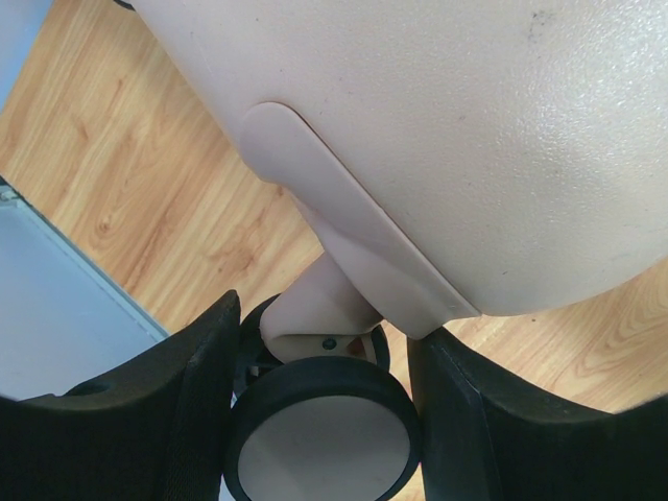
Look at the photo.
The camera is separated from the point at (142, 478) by 6 cm.
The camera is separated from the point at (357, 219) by 10 cm.
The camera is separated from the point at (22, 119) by 43 cm.
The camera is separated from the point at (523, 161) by 8 cm.
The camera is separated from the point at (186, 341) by 10 cm.
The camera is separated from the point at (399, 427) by 12 cm.
